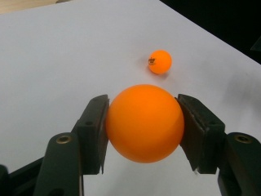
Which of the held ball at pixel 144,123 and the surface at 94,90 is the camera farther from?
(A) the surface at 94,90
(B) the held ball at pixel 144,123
A

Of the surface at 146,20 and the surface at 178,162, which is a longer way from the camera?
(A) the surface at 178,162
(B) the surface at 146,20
B

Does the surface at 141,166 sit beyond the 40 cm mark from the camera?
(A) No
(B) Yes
A

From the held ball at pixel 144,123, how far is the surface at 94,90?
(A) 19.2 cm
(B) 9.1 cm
A

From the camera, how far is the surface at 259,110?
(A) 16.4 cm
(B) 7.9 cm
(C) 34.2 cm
C

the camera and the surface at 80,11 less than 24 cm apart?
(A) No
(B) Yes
A

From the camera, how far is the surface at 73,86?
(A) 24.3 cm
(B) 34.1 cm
A

